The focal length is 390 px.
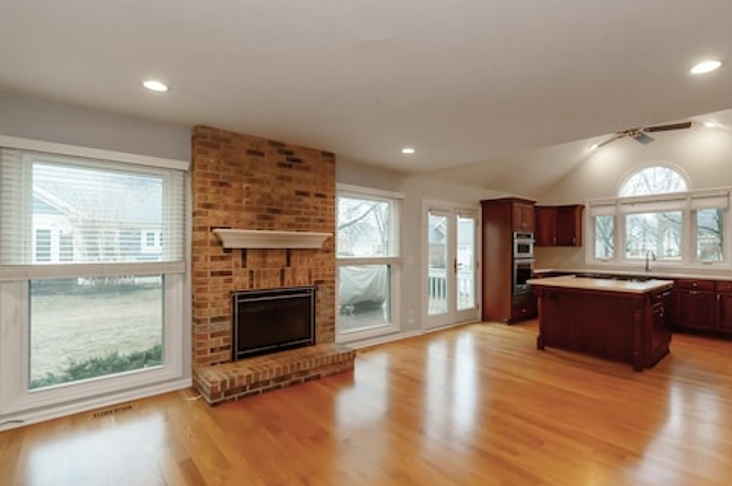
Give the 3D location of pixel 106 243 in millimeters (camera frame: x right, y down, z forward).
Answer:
(-2090, -11, 3277)

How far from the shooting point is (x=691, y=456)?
2.36 meters

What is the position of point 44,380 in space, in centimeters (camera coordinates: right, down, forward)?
(-242, 103, 313)

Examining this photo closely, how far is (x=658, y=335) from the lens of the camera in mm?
4304

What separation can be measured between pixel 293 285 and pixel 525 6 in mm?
3331

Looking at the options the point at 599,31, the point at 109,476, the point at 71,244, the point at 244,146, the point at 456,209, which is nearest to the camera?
the point at 599,31

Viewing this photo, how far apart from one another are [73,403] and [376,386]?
239 cm

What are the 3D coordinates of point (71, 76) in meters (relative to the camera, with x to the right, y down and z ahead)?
(-1.87, -1.07, 2.54)

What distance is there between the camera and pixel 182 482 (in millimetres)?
2268

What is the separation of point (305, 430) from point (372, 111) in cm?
243

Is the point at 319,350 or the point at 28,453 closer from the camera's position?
the point at 28,453

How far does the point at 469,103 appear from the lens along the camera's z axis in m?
2.84

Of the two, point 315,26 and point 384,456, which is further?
point 384,456

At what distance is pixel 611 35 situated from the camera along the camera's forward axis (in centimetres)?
183

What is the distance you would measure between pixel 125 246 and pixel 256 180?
1.25m

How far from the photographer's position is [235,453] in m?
2.56

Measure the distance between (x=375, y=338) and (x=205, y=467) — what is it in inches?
117

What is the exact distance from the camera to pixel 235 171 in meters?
3.76

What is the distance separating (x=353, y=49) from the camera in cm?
206

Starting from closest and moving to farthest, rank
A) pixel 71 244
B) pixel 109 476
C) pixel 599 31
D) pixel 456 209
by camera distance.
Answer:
pixel 599 31
pixel 109 476
pixel 71 244
pixel 456 209

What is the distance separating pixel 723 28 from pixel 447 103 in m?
1.57

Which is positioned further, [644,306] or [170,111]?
[644,306]

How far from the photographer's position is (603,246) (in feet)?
22.8
